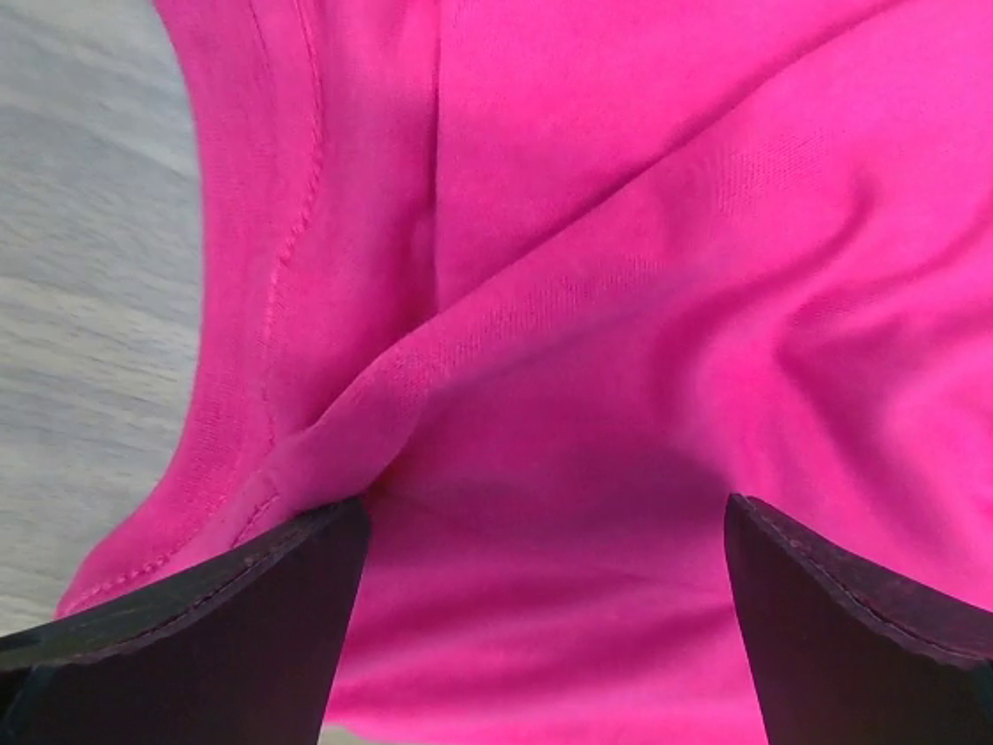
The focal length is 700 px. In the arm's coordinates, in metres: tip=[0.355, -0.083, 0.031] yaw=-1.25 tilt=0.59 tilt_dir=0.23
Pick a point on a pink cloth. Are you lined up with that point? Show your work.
Pink cloth: at (569, 269)
Where the gripper would land: (543, 496)
Error right in the picture ≈ 0.005 m
Error up in the picture ≈ 0.050 m
Picture right, in the arm's axes = (cos(yaw), sin(yaw)) = (cos(-1.25), sin(-1.25)) = (0.315, -0.949)
Picture up, in the arm's axes = (-sin(yaw), cos(yaw)) = (0.949, 0.315)
Move = error right × picture right + error up × picture up = 0.005 × (0.315, -0.949) + 0.050 × (0.949, 0.315) = (0.049, 0.011) m
Target = tip + move = (0.355, -0.083) + (0.049, 0.011) = (0.404, -0.072) m
Length of the move = √(0.049² + 0.011²) = 0.050 m
Lined up (within 0.02 m)? 0.050 ≥ 0.02, so no
